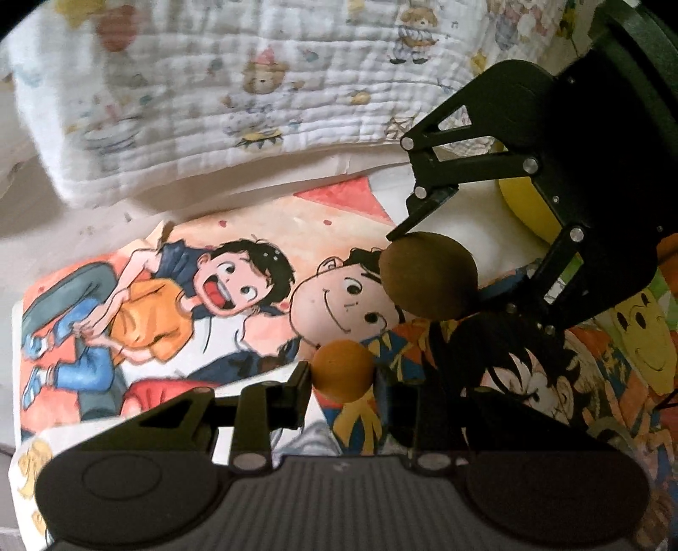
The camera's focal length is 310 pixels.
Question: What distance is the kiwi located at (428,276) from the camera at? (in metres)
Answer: 0.175 m.

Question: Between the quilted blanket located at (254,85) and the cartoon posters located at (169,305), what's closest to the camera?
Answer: The quilted blanket.

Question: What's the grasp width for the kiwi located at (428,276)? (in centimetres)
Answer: 6.1 cm.

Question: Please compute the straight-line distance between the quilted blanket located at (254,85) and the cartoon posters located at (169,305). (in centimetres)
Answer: 16.9 cm.

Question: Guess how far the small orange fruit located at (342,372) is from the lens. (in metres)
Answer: 0.150 m.

